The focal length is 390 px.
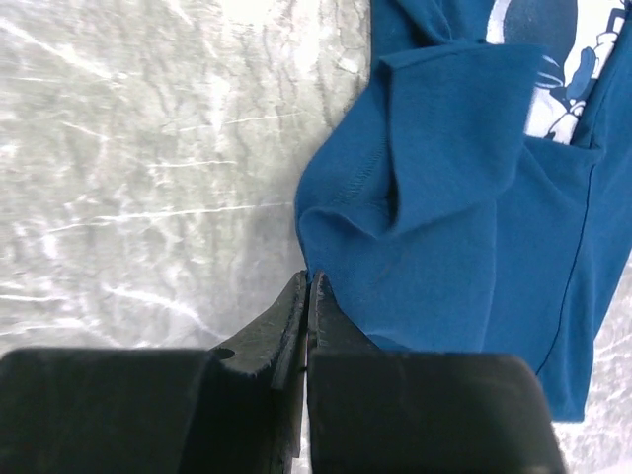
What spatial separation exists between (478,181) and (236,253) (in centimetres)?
13.3

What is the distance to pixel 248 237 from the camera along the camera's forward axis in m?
0.20

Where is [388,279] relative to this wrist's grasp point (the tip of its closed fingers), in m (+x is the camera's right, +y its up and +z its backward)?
(0.040, -0.006, -0.059)

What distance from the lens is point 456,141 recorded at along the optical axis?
202 millimetres

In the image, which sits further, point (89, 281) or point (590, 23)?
point (590, 23)

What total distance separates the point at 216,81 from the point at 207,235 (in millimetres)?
72

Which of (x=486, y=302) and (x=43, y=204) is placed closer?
(x=43, y=204)

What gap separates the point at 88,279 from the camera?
177 mm

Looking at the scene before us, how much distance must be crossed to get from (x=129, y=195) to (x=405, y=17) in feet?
0.51

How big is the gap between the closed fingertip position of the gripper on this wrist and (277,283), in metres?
0.07

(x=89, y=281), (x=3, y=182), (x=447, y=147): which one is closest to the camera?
(x=3, y=182)

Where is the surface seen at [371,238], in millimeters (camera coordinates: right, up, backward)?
(25, -2, -204)

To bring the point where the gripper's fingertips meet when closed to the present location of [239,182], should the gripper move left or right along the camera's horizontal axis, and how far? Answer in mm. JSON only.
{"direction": "left", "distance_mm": 36}

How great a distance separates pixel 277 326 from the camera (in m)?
0.09

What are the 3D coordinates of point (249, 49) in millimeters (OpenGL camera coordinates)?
(-33, 83, -173)

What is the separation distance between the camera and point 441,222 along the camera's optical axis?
0.687 feet

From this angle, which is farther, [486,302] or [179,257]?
[486,302]

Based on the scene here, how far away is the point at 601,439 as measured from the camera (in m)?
0.43

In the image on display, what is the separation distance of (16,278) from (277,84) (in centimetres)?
14.4

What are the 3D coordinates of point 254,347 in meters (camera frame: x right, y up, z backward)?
(-0.014, -0.023, -0.080)

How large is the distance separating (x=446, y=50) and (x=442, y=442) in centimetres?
20.1

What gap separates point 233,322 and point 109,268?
0.224ft

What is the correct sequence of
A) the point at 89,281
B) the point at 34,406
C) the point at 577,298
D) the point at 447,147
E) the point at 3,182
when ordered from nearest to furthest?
the point at 34,406
the point at 3,182
the point at 89,281
the point at 447,147
the point at 577,298

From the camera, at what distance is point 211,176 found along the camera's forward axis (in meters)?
0.18

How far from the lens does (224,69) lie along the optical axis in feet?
0.56

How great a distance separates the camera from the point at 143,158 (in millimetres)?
170

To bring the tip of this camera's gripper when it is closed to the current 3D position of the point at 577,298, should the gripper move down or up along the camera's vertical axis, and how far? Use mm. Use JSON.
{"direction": "down", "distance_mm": 30}
